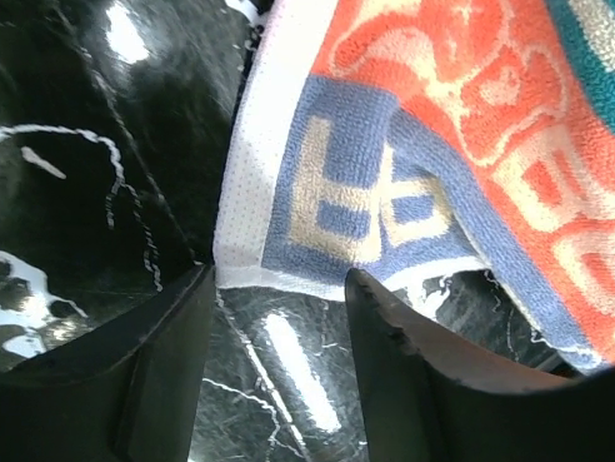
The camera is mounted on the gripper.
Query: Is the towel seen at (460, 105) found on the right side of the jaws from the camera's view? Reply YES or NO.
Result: YES
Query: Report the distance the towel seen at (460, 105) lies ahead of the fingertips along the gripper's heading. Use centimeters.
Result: about 4.5 centimeters
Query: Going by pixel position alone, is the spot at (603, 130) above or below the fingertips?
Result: above
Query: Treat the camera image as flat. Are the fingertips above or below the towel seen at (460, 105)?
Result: below
